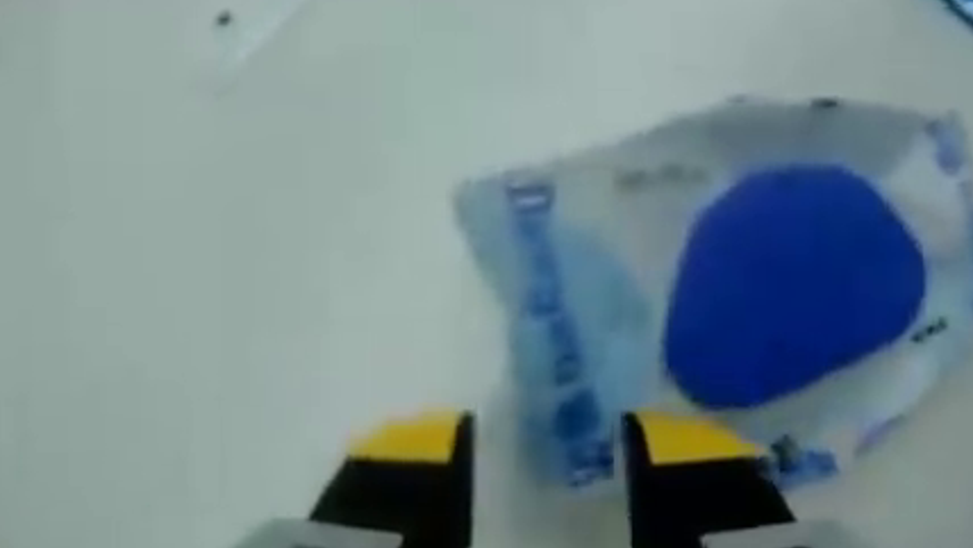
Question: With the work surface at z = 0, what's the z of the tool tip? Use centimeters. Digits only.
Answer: 2.2

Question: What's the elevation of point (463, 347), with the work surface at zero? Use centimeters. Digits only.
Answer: 0.0

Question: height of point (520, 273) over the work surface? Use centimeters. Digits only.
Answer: 2.6

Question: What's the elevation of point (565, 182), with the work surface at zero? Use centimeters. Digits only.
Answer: 1.6

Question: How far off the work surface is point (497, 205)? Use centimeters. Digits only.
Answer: 2.7

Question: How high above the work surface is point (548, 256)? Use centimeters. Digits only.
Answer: 2.1

